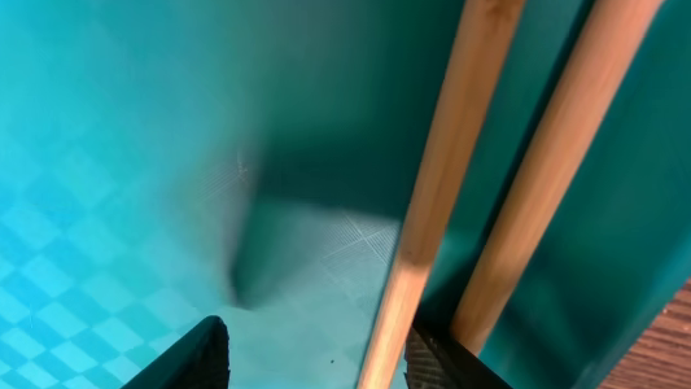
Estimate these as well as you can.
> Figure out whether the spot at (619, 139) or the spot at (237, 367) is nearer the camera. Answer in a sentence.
The closer one is the spot at (619, 139).
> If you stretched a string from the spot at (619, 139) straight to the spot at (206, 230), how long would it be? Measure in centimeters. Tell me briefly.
Estimated: 8.0 centimetres.
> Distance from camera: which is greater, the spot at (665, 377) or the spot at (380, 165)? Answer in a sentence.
My answer is the spot at (665, 377).
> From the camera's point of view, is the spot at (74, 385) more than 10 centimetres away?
yes
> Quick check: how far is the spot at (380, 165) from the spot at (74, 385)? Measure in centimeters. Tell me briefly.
13.7 centimetres
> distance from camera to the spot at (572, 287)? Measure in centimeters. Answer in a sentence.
The depth is 8.3 centimetres.
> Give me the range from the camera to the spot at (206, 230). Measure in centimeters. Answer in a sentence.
It's roughly 9.3 centimetres from the lens.
